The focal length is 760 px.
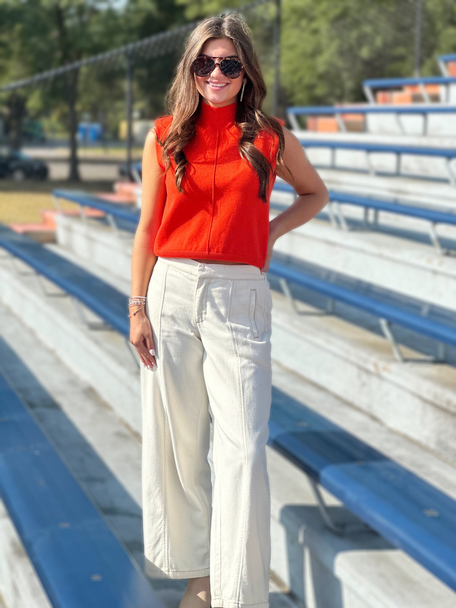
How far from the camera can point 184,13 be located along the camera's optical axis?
2470cm

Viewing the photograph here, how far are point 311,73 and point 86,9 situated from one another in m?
8.00

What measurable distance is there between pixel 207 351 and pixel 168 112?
0.62 metres

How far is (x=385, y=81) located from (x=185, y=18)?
57.7 ft

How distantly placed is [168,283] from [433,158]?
4.97 metres

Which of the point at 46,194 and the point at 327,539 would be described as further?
the point at 46,194

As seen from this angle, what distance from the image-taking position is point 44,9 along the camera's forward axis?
22109 mm

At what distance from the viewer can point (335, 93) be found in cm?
1825

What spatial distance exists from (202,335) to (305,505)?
3.70 feet

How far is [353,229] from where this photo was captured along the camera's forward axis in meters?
5.01

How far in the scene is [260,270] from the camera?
72.0 inches

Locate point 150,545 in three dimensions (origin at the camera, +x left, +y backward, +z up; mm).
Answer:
(196, -1921, -611)

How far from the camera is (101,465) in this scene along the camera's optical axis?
11.5 ft

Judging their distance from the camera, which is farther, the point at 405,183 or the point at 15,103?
the point at 15,103

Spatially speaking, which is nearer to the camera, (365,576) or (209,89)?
(209,89)

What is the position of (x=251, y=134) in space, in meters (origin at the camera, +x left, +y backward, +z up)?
(-0.06, -1.75, 0.39)

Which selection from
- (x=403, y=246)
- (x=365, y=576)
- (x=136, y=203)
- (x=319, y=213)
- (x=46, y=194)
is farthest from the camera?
(x=46, y=194)

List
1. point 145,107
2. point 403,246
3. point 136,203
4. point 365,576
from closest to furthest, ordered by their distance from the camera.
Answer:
point 365,576 → point 403,246 → point 136,203 → point 145,107

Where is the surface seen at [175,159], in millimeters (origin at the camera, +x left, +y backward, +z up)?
(123, -1759, 336)

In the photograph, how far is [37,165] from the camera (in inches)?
879

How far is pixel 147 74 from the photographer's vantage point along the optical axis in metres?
23.5

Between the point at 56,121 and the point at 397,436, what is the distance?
1553 inches

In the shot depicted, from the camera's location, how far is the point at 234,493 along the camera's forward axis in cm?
177
